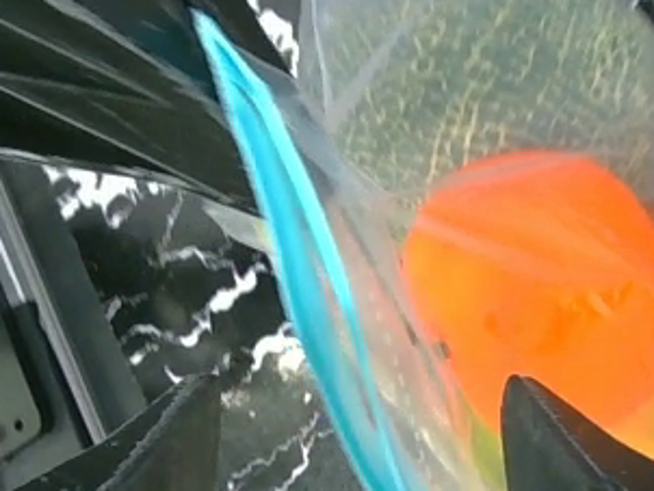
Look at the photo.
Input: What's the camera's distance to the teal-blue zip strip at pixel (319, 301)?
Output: roughly 0.139 m
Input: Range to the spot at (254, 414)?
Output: roughly 0.403 m
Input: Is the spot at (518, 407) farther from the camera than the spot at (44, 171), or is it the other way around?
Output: the spot at (44, 171)
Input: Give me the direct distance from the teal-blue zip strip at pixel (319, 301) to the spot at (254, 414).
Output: roughly 0.276 m
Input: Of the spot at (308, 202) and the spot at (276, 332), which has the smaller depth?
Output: the spot at (308, 202)
